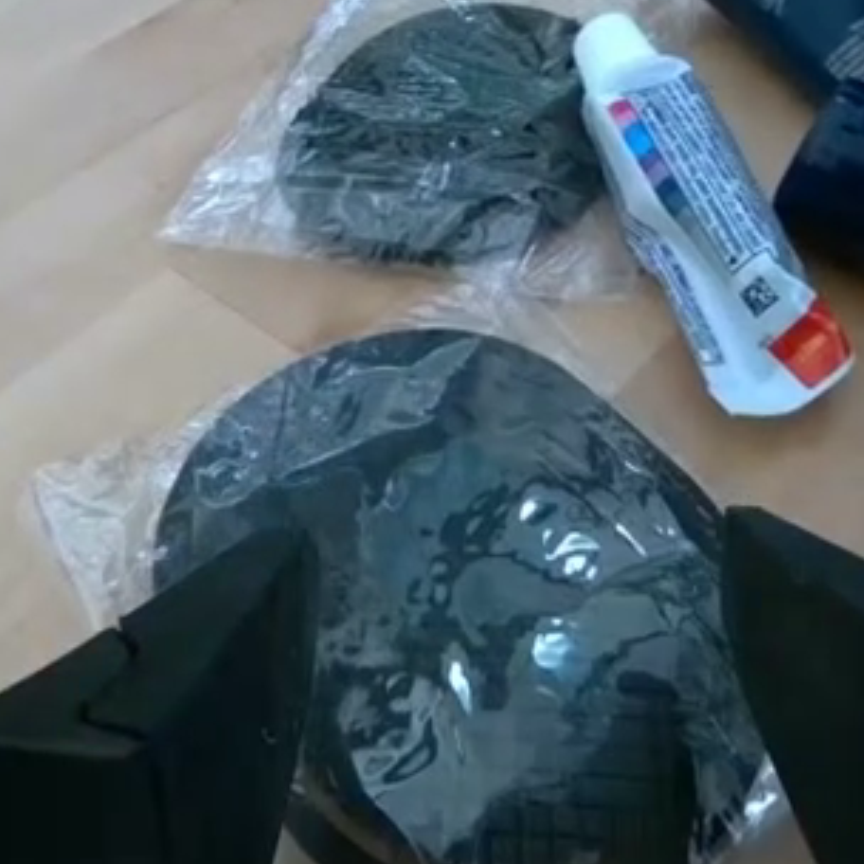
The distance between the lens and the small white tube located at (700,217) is 6 in.
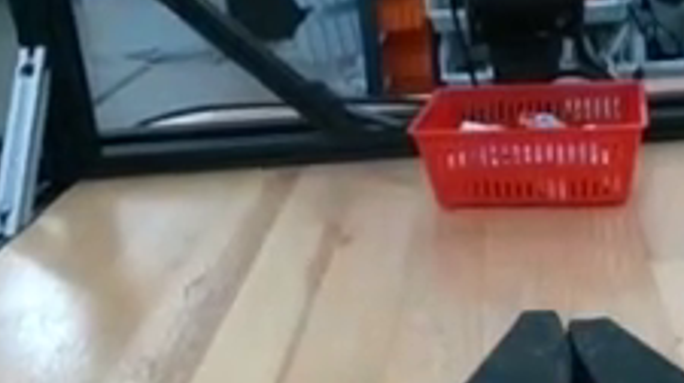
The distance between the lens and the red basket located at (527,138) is 25 in.
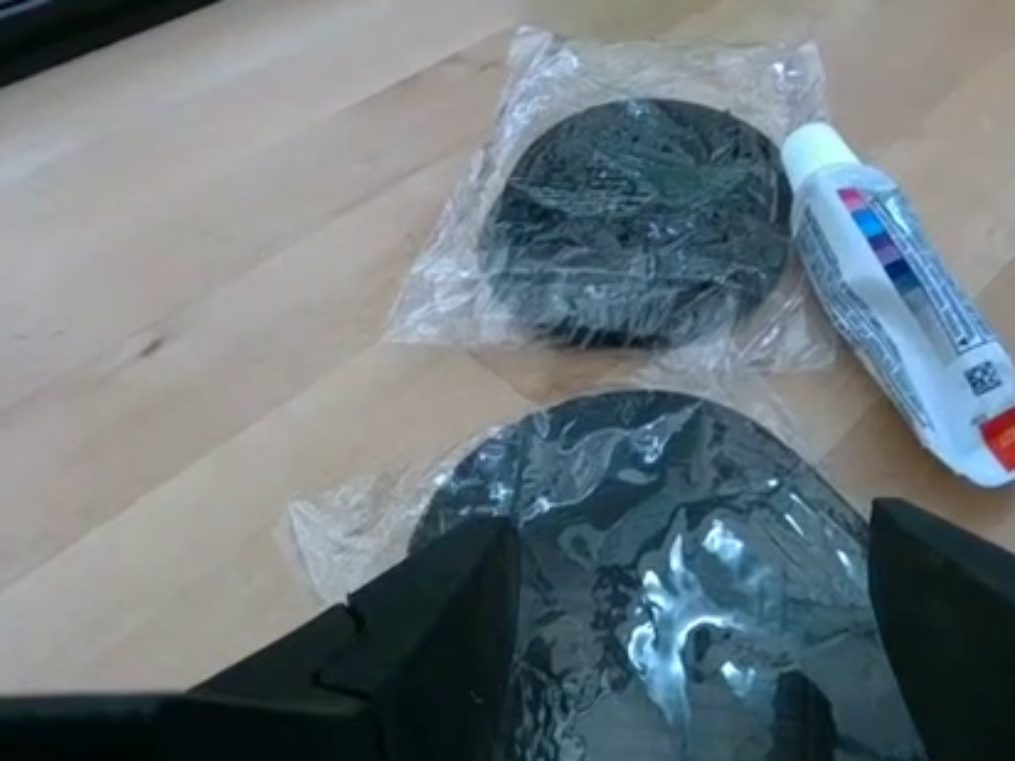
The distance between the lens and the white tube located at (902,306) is 6 in.
